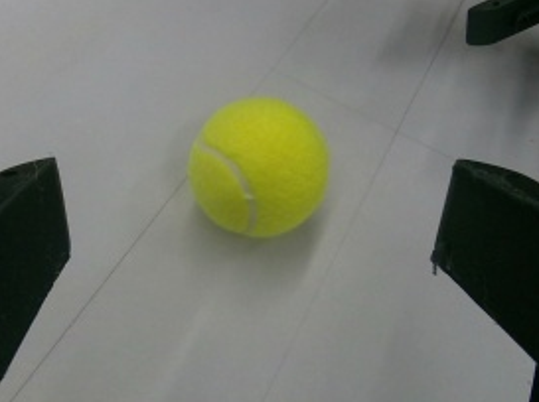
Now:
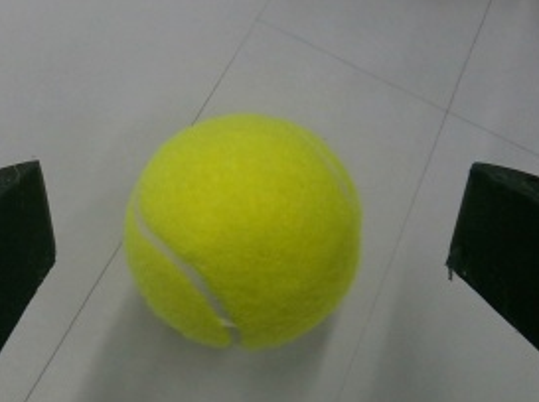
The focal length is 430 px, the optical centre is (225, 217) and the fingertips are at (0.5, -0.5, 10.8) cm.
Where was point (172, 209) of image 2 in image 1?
[222, 133]
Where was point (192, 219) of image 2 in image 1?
[235, 135]
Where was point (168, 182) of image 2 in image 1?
[220, 121]
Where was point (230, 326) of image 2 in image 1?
[250, 198]
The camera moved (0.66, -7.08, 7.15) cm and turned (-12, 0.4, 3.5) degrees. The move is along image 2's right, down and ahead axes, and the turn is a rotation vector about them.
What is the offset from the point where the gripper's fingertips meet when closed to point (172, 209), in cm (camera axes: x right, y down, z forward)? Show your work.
In image 1: (222, 133)
Lens distortion: small
Without the rotation = (222, 133) rotated by (12, -0.4, -3.5) degrees = (210, 35)
Parallax in y = 35 − 209 = -174 px
Pixels from centre = 35 − 217 = -182 px
Depth = (focal length × move down − pixels from centre × move ahead) / parallax = (430 × (-7.08) − (-182) × 7.15) / (-174) = (-3044.4 − (-1301.3)) / (-174) = -1743.1 / (-174) = 10.0 cm
Right of the camera = (x − centre x) × depth / focal length = (172 − 225) × 10.0 / 430 = -1.2 cm
Down from the camera = (y − centre y) × depth / focal length = (209 − 217) × 10.0 / 430 = -0.2 cm
Offset = (right, down, depth) − fingertips = (-1.2, -0.2, 10.0) − (0.5, -0.5, 10.8) = (-1.7, 0.3, -0.8) cm
If I closed now, would that point be between the fingertips? yes
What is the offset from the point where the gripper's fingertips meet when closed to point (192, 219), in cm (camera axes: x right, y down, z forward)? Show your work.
In image 1: (235, 135)
Lens distortion: small
Without the rotation = (235, 135) rotated by (12, -0.4, -3.5) degrees = (224, 36)
Parallax in y = 36 − 219 = -183 px
Pixels from centre = 36 − 217 = -181 px
Depth = (focal length × move down − pixels from centre × move ahead) / parallax = (430 × (-7.08) − (-181) × 7.15) / (-183) = (-3044.4 − (-1294.15)) / (-183) = -1750.25 / (-183) = 9.6 cm
Right of the camera = (x − centre x) × depth / focal length = (192 − 225) × 9.6 / 430 = -0.7 cm
Down from the camera = (y − centre y) × depth / focal length = (219 − 217) × 9.6 / 430 = 0.0 cm
Offset = (right, down, depth) − fingertips = (-0.7, 0.0, 9.6) − (0.5, -0.5, 10.8) = (-1.2, 0.5, -1.2) cm
If I closed now, would that point be between the fingertips? yes
